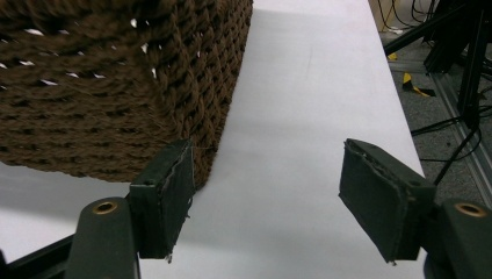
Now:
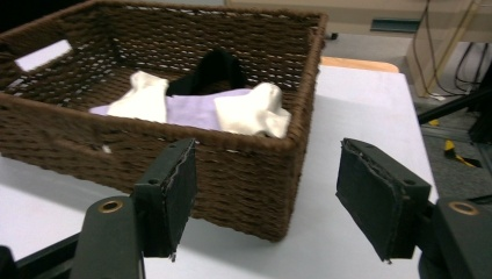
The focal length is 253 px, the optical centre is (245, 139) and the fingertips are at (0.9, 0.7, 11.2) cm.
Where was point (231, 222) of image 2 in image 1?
[124, 174]
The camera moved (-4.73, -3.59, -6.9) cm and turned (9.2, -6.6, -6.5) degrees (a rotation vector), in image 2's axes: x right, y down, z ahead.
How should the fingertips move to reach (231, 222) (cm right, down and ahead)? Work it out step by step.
Same point in image 1: (124, 174)
Lens distortion: small
With the camera's turn undone = (124, 174) rotated by (-9.2, 6.6, 6.5) degrees = (150, 202)
Disparity in x = 150 - 231 = -81 px
Pixels from centre = 150 - 245 = -95 px
Depth = (focal length · move right - pixels from centre · move ahead) / disparity = (253 · (-4.73) - (-95) · (-6.9)) / (-81) = (-1196.69 - 655.5) / (-81) = -1852.19 / (-81) = 22.9 cm
Right of the camera = (x - centre x) · depth / focal length = (231 - 245) · 22.9 / 253 = -1.3 cm
Down from the camera = (y - centre y) · depth / focal length = (222 - 139) · 22.9 / 253 = 7.5 cm
Offset = (right, down, depth) - fingertips = (-1.3, 7.5, 22.9) - (0.9, 0.7, 11.2) = (-2.2, 6.8, 11.7) cm
Between the fingers? no
